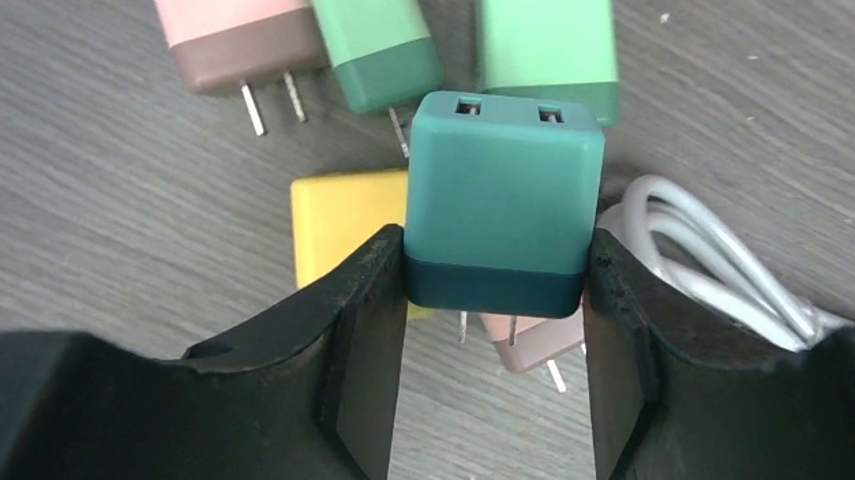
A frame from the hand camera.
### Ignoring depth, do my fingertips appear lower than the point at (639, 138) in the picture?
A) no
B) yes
B)

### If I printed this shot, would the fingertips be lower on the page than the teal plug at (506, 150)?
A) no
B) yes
B)

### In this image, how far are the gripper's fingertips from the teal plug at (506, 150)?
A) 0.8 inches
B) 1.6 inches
B)

